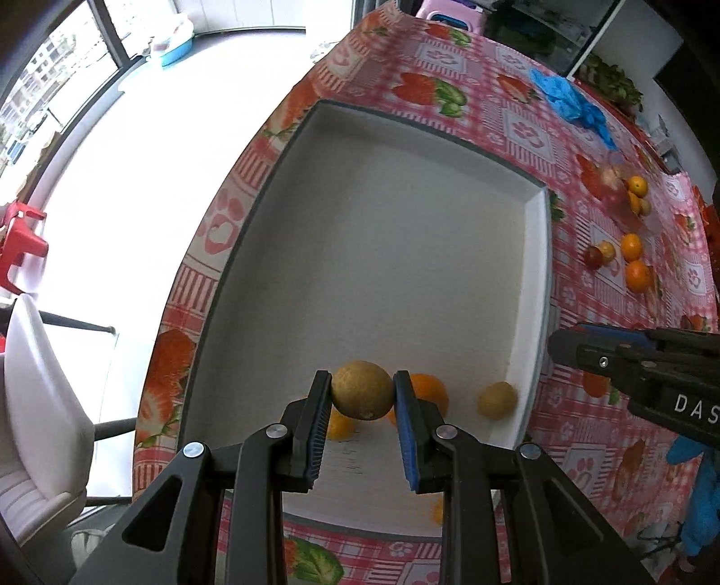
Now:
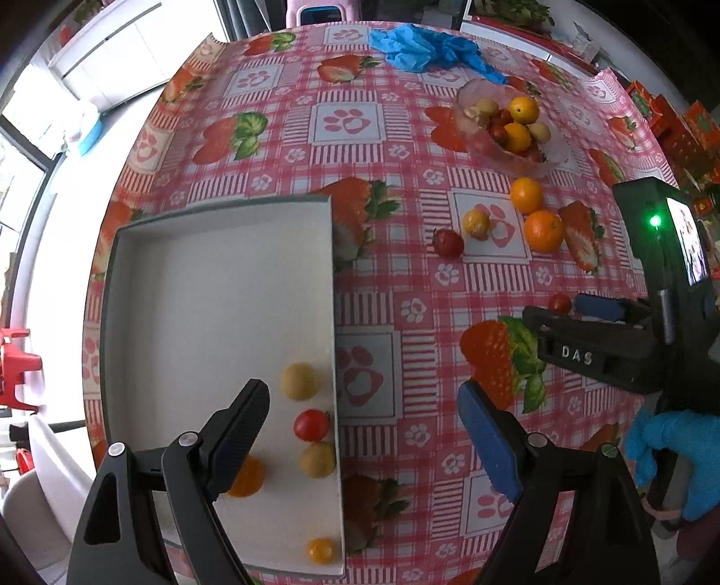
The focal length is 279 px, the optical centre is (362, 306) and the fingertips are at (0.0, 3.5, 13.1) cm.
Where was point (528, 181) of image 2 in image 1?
[636, 238]
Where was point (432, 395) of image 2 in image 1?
[570, 366]
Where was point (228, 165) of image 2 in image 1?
[434, 114]
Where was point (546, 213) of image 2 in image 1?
[642, 265]
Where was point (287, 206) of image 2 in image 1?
[509, 173]
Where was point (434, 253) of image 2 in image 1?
[583, 261]
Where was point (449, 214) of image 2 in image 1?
[589, 238]
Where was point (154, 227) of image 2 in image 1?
[360, 117]
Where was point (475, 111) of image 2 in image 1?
[616, 174]
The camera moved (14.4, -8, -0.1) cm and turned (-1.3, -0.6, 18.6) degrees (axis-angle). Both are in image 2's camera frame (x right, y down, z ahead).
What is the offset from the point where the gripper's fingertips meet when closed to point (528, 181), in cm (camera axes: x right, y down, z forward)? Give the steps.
Same point in image 1: (636, 238)
Lens distortion: too large to triangulate
Depth by eye ≈ 20.0 cm
Right of the camera ≈ 14.9 cm
Down from the camera ≈ -11.2 cm
From the fingertips = (right, down, depth) - fingertips = (14.9, -11.2, 20.0) - (0.0, 3.5, 13.1) = (14.9, -14.7, 6.9) cm
Is that point where the fingertips would close? no
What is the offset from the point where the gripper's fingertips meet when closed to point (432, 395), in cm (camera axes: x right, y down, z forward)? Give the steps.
Same point in image 1: (570, 366)
Lens distortion: too large to triangulate
Depth by eye ≈ 19.6 cm
Right of the camera ≈ 5.2 cm
Down from the camera ≈ 6.6 cm
From the fingertips = (right, down, depth) - fingertips = (5.2, 6.6, 19.6) - (0.0, 3.5, 13.1) = (5.2, 3.1, 6.5) cm
Is that point where the fingertips would close? no
